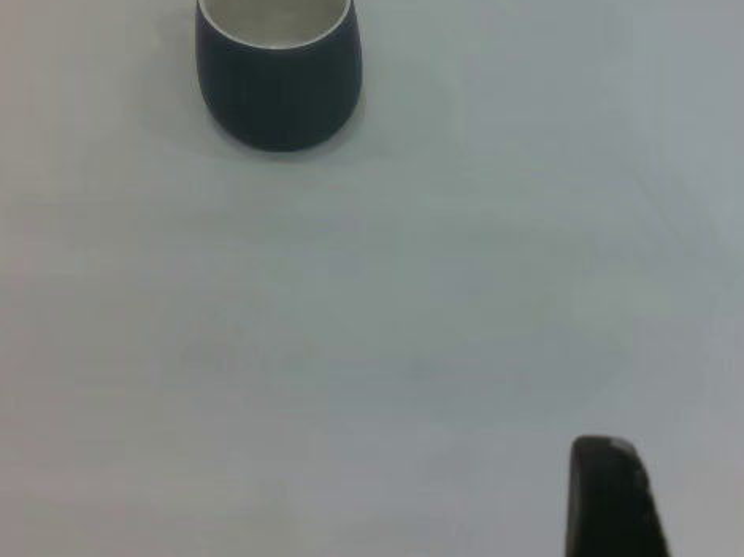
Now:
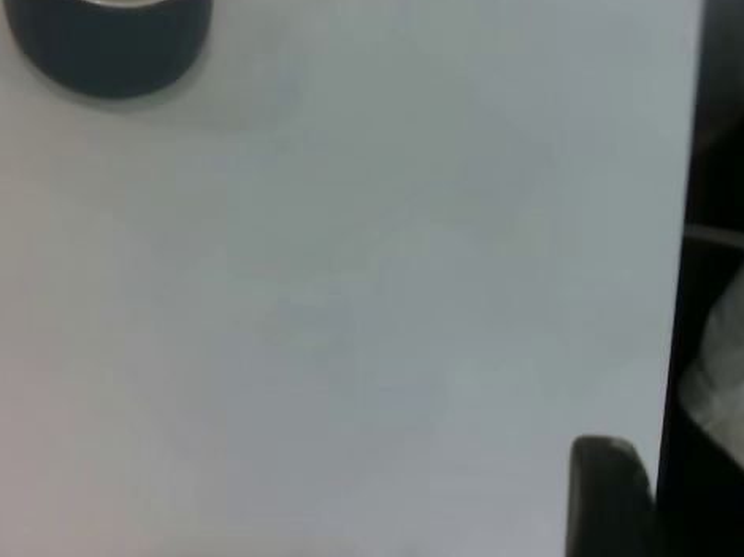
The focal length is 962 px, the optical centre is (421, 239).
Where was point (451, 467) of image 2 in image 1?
[675, 372]
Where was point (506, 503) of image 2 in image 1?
[739, 395]
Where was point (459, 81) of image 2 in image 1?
[583, 64]
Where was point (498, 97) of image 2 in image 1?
[621, 68]
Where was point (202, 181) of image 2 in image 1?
[389, 186]
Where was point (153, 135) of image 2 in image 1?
[340, 161]
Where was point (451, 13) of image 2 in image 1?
[560, 15]
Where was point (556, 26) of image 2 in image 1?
[654, 3]
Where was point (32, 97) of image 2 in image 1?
[240, 154]
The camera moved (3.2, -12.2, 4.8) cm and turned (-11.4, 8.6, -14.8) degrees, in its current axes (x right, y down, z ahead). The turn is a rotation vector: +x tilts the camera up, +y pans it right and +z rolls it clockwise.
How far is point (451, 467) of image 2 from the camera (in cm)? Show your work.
Same point in image 1: (675, 372)
Lens distortion: small
Corrected for the turn = (675, 372) rotated by (11.4, -8.6, 14.8) degrees = (508, 220)
Parallax in y = 220 - 467 = -247 px
Pixels from centre = 220 - 239 = -19 px
Depth = (focal length · move down - pixels from centre · move ahead) / parallax = (962 · (-12.2) - (-19) · 4.8) / (-247) = (-11736.4 - (-91.2)) / (-247) = -11645.2 / (-247) = 47.1 cm
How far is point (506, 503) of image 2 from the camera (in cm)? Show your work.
Same point in image 1: (739, 395)
Lens distortion: small
Corrected for the turn = (739, 395) rotated by (11.4, -8.6, 14.8) degrees = (559, 256)
Parallax in y = 256 - 503 = -247 px
Pixels from centre = 256 - 239 = 17 px
Depth = (focal length · move down - pixels from centre · move ahead) / parallax = (962 · (-12.2) - 17 · 4.8) / (-247) = (-11736.4 - 81.6) / (-247) = -11818 / (-247) = 47.8 cm
